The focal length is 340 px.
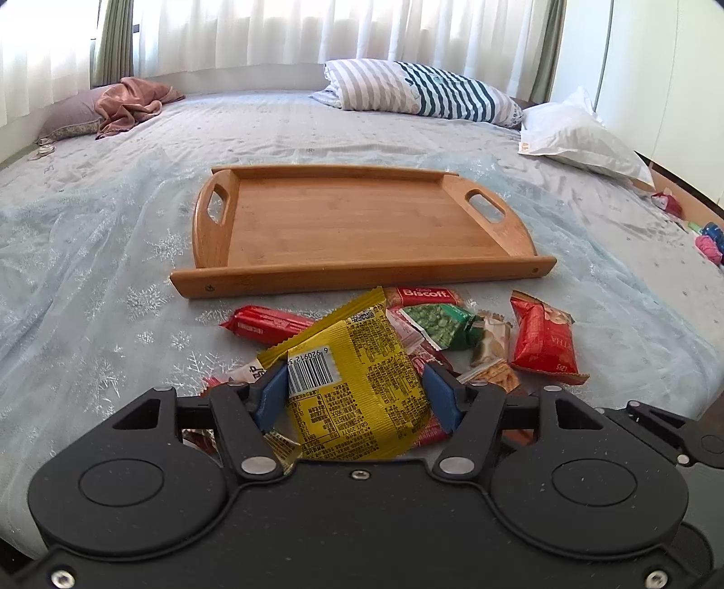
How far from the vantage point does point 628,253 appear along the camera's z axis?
0.46m

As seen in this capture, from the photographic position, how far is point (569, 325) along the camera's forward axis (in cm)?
22.7

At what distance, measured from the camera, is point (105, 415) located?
0.501 feet

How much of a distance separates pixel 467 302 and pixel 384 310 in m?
0.15

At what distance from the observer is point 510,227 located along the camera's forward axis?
0.37 meters

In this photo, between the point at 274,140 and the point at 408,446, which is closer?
the point at 408,446

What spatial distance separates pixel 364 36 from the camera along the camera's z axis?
1333 millimetres

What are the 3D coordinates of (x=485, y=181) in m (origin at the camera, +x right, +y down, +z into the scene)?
(0.208, -0.174, 0.518)

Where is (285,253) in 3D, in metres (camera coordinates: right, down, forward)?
(-0.069, -0.030, 0.307)

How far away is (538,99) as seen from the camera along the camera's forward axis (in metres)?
1.59

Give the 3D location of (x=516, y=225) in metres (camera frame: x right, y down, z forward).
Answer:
(0.187, -0.072, 0.370)

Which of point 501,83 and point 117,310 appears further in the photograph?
point 501,83

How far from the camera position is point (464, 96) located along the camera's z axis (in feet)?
4.09

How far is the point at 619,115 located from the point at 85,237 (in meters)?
1.77

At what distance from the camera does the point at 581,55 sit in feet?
3.70

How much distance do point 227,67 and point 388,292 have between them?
1637 mm

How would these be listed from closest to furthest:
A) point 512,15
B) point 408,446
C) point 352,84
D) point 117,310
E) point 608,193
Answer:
point 408,446
point 117,310
point 608,193
point 352,84
point 512,15

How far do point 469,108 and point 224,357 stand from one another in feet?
4.69

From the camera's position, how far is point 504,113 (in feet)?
4.19

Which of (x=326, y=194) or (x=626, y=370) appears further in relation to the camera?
(x=326, y=194)

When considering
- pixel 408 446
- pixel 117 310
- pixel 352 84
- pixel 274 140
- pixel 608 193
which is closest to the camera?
pixel 408 446

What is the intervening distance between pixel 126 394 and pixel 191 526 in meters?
0.18

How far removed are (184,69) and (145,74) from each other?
8.79 inches
